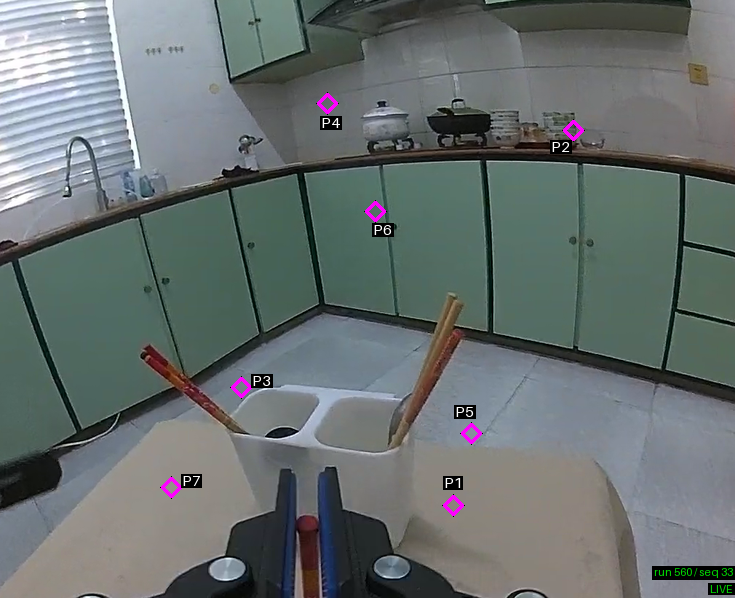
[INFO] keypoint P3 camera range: 1.69 m
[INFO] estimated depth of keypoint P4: 2.57 m
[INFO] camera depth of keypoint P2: 1.43 m
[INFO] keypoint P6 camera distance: 1.97 m
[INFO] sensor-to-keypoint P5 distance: 1.29 m
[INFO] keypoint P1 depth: 0.39 m
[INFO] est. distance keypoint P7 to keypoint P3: 1.28 m
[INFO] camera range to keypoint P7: 0.44 m
